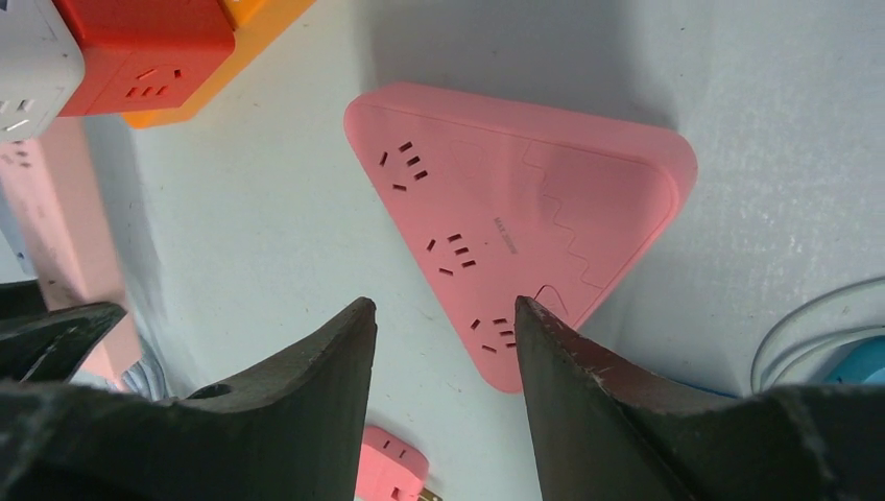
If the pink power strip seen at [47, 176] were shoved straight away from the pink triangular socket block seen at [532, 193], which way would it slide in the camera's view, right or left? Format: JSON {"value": "left"}
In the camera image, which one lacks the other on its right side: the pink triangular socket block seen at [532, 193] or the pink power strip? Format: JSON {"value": "the pink triangular socket block"}
